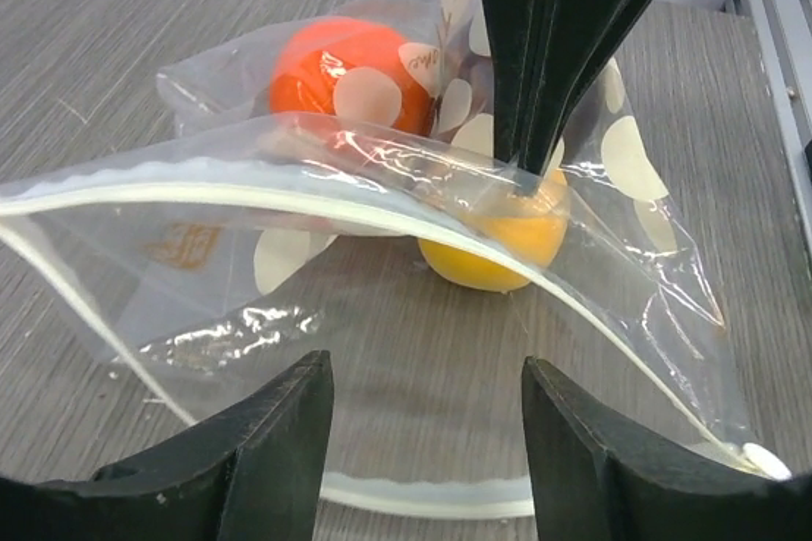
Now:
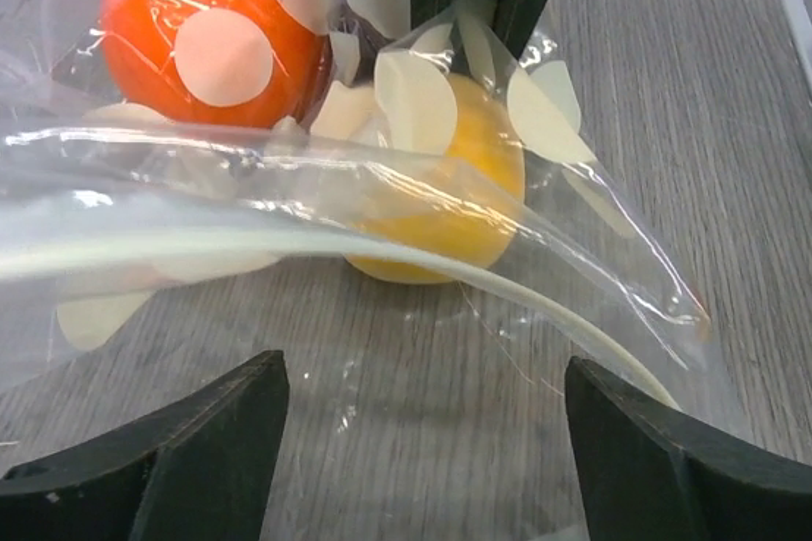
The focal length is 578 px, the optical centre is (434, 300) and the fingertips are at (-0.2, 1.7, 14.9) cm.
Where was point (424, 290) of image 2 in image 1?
[484, 295]
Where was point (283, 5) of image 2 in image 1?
[409, 72]
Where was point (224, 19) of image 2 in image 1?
[372, 73]
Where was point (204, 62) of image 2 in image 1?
[355, 99]
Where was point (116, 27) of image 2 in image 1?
[292, 76]
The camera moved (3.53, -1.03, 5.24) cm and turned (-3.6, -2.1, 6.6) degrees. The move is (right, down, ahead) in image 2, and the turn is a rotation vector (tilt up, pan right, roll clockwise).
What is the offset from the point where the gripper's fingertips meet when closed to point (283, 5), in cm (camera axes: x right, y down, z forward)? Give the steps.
Same point in image 1: (409, 72)
Lens distortion: small
Without the rotation = (409, 72) rotated by (3.6, 2.1, -6.6) degrees = (401, 33)
Disparity in x = 401 - 283 = 118 px
Pixels from centre = 401 - 434 = -33 px
Depth = (focal length · move right - pixels from centre · move ahead) / disparity = (578 · 3.53 - (-33) · 5.24) / 118 = (2040.34 - (-172.92)) / 118 = 2213.26 / 118 = 18.8 cm
Right of the camera ≈ -4.9 cm
Down from the camera ≈ -9.8 cm
From the fingertips = (right, down, depth) - fingertips = (-4.9, -9.8, 18.8) - (-0.2, 1.7, 14.9) = (-4.7, -11.5, 3.9) cm
Between the fingers? no
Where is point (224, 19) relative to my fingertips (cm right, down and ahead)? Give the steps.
Same point in image 1: (372, 73)
Lens distortion: small
Without the rotation = (372, 73) rotated by (3.6, 2.1, -6.6) degrees = (364, 39)
Disparity in x = 364 - 224 = 140 px
Pixels from centre = 364 - 434 = -70 px
Depth = (focal length · move right - pixels from centre · move ahead) / disparity = (578 · 3.53 - (-70) · 5.24) / 140 = (2040.34 - (-366.8)) / 140 = 2407.14 / 140 = 17.2 cm
Right of the camera = (x - centre x) · depth / focal length = (224 - 434) · 17.2 / 578 = -6.2 cm
Down from the camera = (y - centre y) · depth / focal length = (19 - 300) · 17.2 / 578 = -8.4 cm
From the fingertips = (right, down, depth) - fingertips = (-6.2, -8.4, 17.2) - (-0.2, 1.7, 14.9) = (-6.0, -10.1, 2.3) cm
Between the fingers? no
